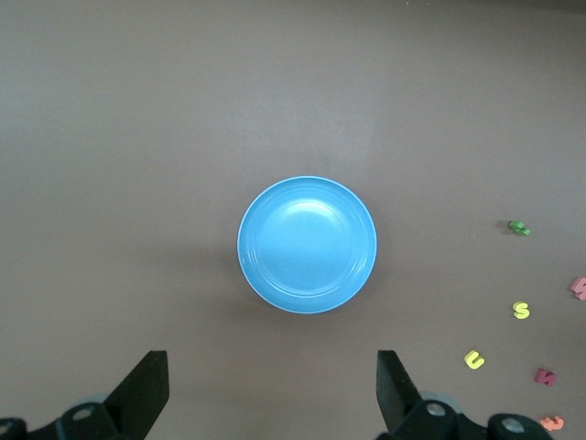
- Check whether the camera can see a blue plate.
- Yes.
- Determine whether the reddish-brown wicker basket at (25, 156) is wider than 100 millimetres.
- I don't see any reddish-brown wicker basket in this image.
